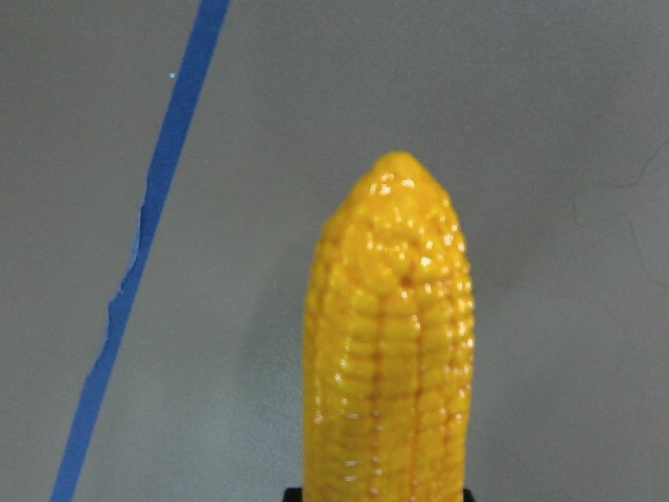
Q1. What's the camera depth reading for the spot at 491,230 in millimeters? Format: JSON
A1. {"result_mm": 194}

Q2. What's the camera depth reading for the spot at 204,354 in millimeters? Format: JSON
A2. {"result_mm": 211}

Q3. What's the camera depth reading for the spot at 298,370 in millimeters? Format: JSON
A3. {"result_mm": 212}

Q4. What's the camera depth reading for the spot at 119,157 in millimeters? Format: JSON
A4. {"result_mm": 191}

